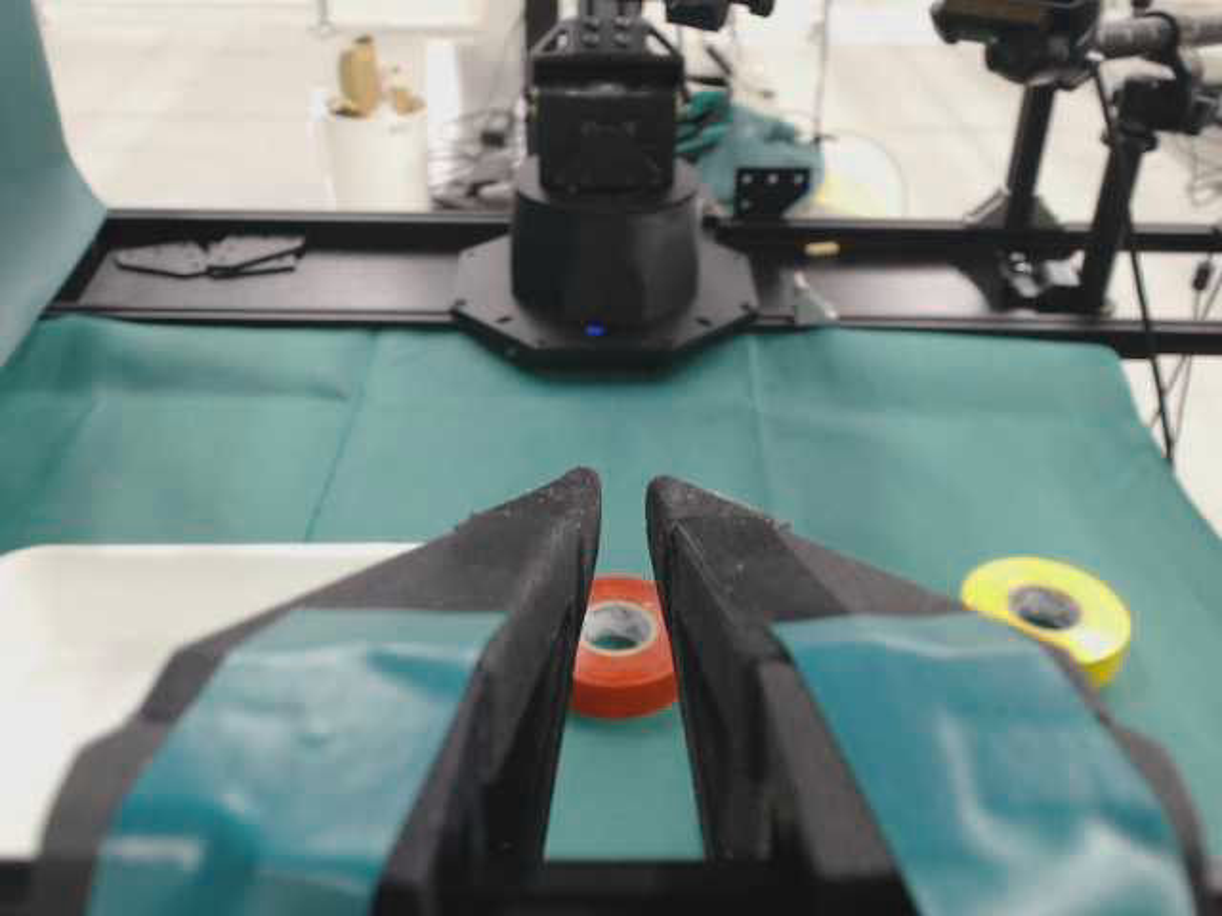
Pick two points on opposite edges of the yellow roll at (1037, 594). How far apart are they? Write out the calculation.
Actual size ≈ 7.5 cm
Edges: (987, 563), (1126, 650)
Size in the image = √((1126 - 987)² + (650 - 563)²) = 164 px
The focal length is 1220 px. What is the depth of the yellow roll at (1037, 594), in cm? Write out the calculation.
Depth = focal length · actual size / size in the image = 1220 · 7.5 / 164 = 55.8 cm
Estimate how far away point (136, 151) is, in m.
2.84
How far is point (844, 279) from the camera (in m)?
0.90
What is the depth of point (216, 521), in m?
0.63
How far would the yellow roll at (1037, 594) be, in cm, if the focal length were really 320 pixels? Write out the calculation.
Depth = focal length · actual size / size in the image = 320 · 7.5 / 164 = 14.6 cm
